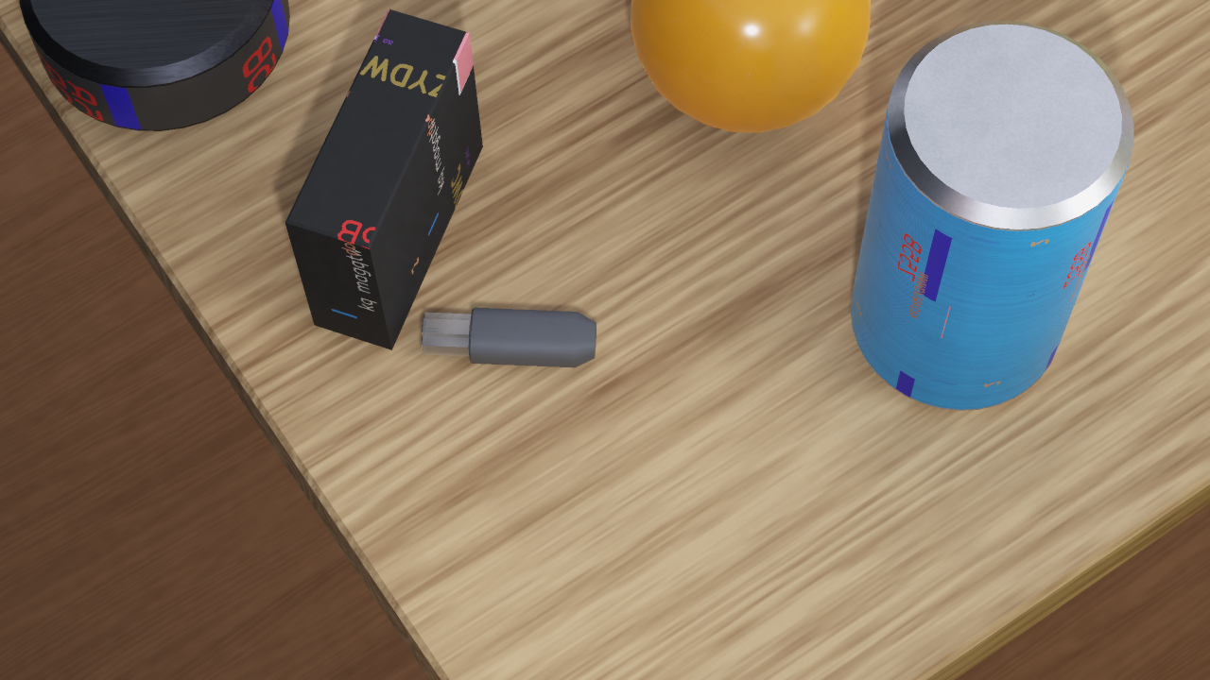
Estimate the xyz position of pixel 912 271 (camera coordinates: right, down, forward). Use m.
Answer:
(0.086, -0.019, 0.624)

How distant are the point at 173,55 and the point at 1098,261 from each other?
0.994 ft

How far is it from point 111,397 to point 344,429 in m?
0.983

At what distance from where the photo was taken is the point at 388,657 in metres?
1.540

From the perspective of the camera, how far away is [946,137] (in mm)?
591

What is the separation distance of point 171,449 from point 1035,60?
1.109m

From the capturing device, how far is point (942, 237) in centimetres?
59.8

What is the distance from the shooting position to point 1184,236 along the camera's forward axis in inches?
28.20

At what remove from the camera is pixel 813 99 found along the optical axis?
69.9cm

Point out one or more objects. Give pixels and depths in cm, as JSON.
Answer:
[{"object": "can", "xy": [986, 211], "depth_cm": 58.3}, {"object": "box", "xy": [388, 179], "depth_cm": 65.1}]

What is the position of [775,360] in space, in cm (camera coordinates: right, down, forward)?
(5.4, 0.6, 69.8)

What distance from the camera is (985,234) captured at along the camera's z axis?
0.588 metres

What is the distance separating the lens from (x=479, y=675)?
65.3cm

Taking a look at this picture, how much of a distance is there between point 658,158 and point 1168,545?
94.3cm

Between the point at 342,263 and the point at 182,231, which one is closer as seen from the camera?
the point at 342,263

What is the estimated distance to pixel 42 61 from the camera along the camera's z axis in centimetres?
73.6

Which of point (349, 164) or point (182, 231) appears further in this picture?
point (182, 231)

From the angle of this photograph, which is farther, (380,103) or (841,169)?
(841,169)
